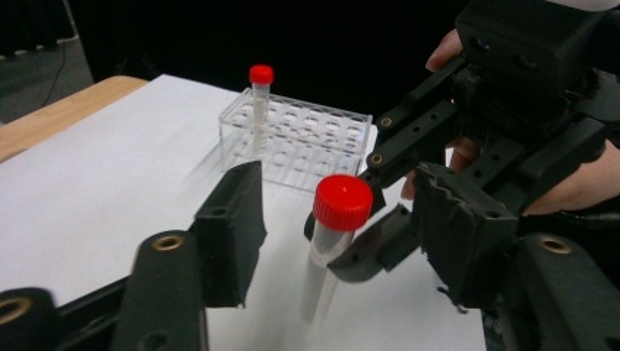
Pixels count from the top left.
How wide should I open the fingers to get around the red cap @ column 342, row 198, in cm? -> Around 2.1 cm across.
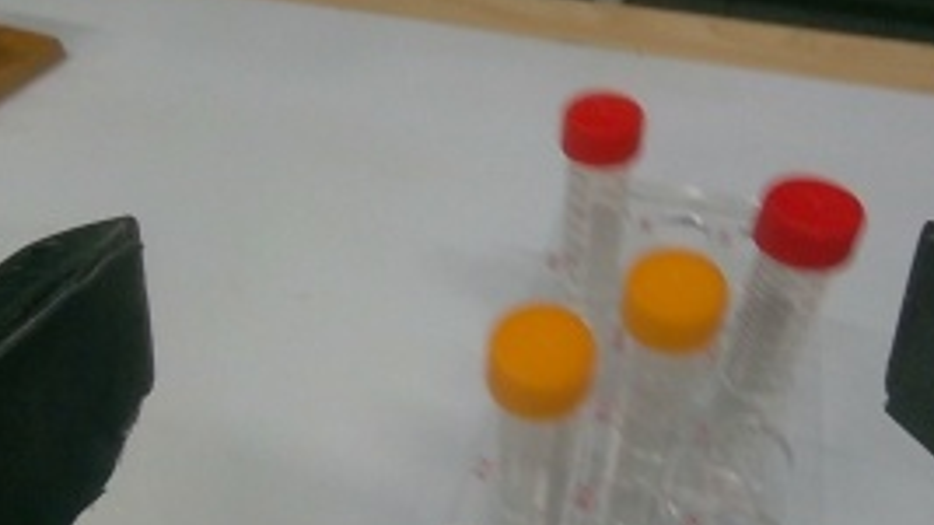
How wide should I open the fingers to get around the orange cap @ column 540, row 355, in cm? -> Around 1.9 cm across.
